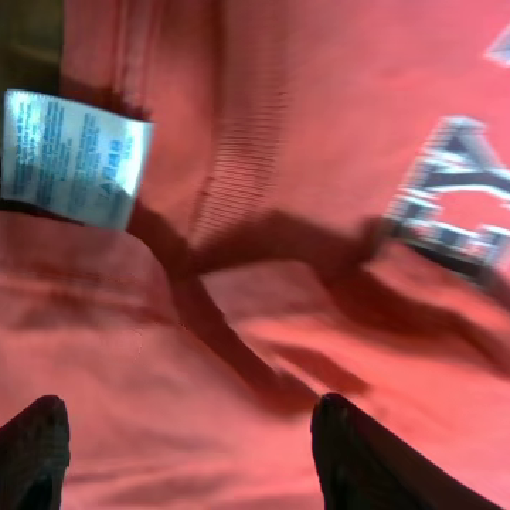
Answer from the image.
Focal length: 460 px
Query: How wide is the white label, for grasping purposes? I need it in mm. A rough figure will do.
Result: 36 mm
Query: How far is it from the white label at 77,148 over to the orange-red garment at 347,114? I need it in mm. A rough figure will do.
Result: 73 mm
